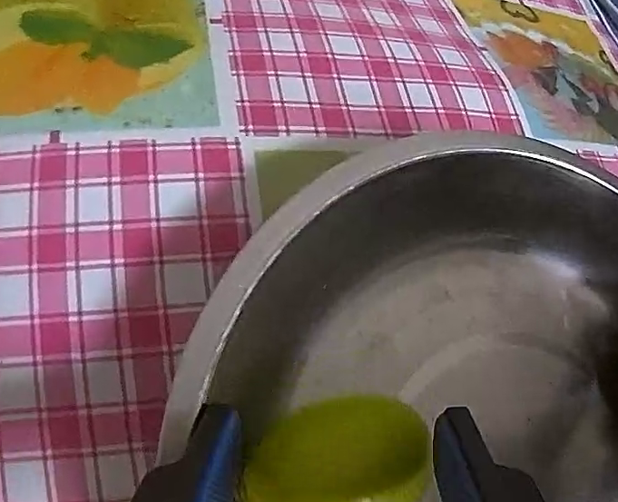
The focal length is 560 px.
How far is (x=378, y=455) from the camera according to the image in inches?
4.25

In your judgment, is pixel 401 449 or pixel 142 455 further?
pixel 142 455

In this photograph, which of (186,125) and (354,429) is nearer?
(354,429)

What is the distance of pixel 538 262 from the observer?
0.654 ft

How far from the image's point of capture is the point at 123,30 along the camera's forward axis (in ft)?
0.647

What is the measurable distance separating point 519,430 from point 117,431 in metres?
0.130

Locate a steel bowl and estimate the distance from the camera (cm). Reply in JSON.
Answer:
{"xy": [505, 215], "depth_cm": 19.0}

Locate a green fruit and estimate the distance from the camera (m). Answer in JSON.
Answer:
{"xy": [337, 483], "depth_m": 0.105}

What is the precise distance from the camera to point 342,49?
21.9 centimetres

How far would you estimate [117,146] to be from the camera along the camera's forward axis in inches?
6.74

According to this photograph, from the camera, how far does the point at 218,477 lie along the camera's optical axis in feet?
0.310

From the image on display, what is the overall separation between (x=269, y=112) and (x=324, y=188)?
2.16 inches

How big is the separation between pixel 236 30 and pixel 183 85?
3.9 cm

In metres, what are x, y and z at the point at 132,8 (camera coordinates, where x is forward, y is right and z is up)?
(0.204, -0.072, 0.099)

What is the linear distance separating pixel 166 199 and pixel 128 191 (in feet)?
0.040

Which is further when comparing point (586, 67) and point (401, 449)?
point (586, 67)

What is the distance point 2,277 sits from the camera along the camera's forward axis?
5.74 inches

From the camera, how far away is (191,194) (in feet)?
0.564

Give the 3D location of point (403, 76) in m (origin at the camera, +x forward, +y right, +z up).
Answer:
(0.219, 0.038, 0.072)
